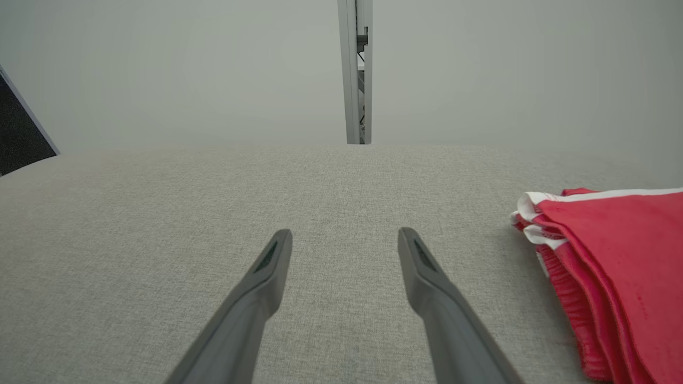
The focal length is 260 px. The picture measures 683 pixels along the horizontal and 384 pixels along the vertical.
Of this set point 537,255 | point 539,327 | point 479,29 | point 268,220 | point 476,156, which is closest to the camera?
point 539,327

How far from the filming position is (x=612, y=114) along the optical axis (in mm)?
561

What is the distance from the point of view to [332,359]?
5.87 inches

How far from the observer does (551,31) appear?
50.2 centimetres

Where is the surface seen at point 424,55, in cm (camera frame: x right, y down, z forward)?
(18.0, -33.8, 56.9)

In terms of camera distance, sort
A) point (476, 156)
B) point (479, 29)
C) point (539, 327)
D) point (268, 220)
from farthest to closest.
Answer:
point (479, 29)
point (476, 156)
point (268, 220)
point (539, 327)

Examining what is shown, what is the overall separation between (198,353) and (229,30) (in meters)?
0.720

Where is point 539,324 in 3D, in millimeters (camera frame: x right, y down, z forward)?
(122, 70, 159)

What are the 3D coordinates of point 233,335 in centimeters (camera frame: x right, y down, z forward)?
(-2.6, 3.0, 6.3)

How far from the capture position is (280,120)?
0.693 meters

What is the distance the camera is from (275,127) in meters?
0.706

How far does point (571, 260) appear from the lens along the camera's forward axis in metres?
0.141

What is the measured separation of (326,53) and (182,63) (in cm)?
35.7

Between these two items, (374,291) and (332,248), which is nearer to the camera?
(374,291)

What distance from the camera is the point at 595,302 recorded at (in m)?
0.127

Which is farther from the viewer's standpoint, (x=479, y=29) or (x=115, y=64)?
(x=115, y=64)

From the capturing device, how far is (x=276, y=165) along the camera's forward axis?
35.0 centimetres

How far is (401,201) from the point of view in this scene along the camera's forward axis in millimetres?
262

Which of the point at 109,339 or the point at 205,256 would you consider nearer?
the point at 109,339

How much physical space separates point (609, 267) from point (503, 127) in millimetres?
601

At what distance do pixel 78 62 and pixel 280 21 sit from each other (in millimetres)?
568

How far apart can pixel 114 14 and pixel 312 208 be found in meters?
0.751

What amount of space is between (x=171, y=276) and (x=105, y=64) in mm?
787
